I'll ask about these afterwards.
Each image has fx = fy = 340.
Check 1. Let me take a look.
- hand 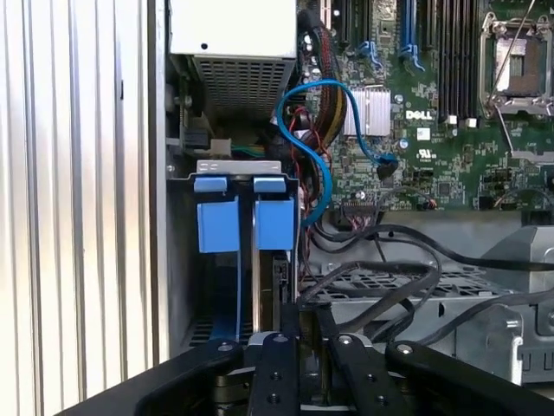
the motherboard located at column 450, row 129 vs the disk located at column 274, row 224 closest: The disk.
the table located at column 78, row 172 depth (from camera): 31 centimetres.
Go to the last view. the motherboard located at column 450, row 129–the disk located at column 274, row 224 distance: 24 centimetres.
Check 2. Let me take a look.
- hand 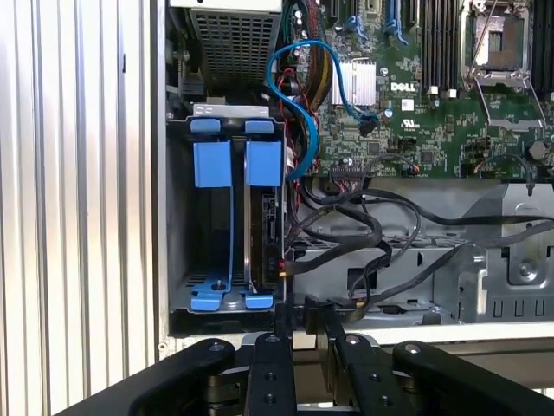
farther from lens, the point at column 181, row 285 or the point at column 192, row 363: The point at column 181, row 285.
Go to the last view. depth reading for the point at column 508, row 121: 33 centimetres.
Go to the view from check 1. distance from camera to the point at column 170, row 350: 18 centimetres.
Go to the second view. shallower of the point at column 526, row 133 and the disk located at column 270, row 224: The disk located at column 270, row 224.
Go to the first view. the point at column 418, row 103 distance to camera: 33 centimetres.
